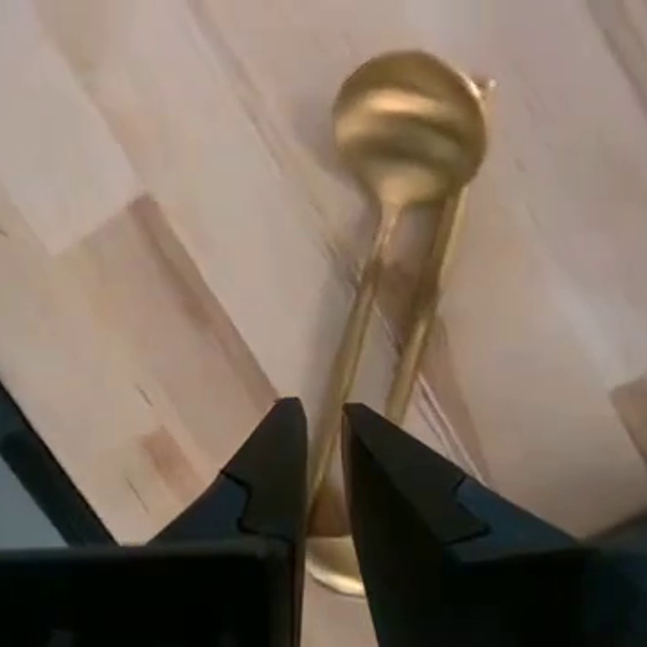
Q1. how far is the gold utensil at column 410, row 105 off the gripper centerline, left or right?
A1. 21 mm right.

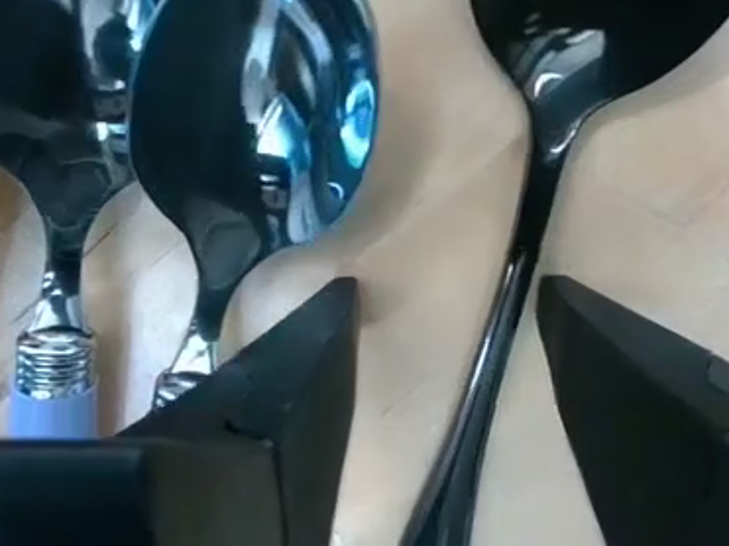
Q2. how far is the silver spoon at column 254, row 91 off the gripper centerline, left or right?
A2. 32 mm left.

